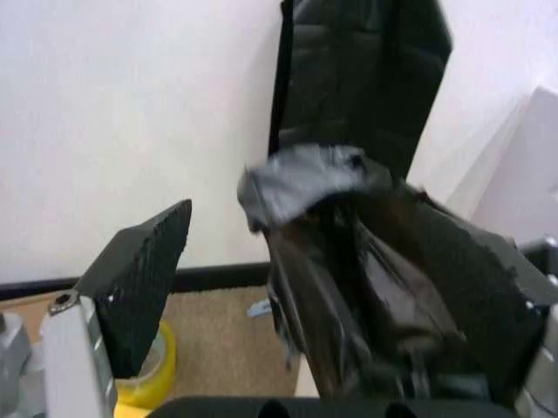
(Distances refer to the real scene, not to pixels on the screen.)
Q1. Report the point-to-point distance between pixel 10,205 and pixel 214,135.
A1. Roughly 33.4cm

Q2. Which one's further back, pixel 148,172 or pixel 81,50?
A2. Pixel 148,172

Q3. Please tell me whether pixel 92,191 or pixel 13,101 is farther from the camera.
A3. Pixel 92,191

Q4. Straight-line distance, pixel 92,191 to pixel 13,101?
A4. Roughly 13.5cm

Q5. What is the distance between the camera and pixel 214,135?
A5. Roughly 48.9cm

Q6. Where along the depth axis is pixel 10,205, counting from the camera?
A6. Roughly 44.5cm

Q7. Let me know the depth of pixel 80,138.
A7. Roughly 43.0cm

